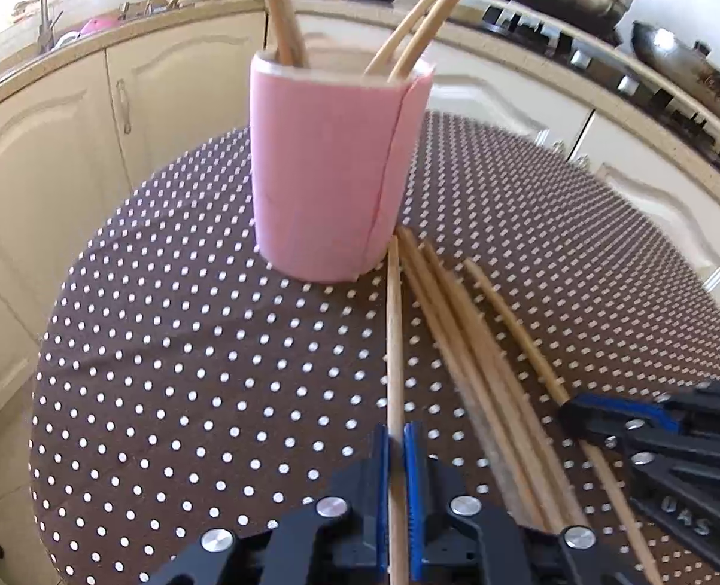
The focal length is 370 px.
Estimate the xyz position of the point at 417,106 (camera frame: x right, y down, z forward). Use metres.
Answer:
(0.021, -0.075, 0.132)

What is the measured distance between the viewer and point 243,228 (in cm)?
21.4

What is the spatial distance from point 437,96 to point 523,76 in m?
0.178

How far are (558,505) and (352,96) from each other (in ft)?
0.598

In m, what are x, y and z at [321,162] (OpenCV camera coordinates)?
(-0.016, -0.051, 0.140)

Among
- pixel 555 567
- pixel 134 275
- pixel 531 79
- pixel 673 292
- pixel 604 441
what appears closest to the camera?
pixel 555 567

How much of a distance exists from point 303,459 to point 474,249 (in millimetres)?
164

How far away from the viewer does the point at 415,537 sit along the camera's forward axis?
0.213 ft

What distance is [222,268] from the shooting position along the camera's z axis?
0.629 feet

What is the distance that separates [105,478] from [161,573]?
0.316 feet

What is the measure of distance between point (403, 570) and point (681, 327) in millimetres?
290

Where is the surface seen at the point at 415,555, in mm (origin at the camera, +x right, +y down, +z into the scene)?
(10, 53, 61)

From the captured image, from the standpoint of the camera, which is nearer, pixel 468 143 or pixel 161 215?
pixel 161 215

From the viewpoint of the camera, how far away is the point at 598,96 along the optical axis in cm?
42.1

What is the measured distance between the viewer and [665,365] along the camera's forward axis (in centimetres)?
18.9

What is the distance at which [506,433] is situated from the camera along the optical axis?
14.4cm

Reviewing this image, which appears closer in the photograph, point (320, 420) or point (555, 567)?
point (555, 567)

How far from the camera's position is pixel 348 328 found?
0.176 metres

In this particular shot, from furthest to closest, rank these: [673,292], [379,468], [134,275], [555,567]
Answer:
[673,292] → [134,275] → [379,468] → [555,567]

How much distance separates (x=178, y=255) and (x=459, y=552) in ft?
0.664

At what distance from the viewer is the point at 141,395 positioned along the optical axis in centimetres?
14.0

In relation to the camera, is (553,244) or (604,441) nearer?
(604,441)

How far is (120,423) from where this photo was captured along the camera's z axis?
0.426 feet
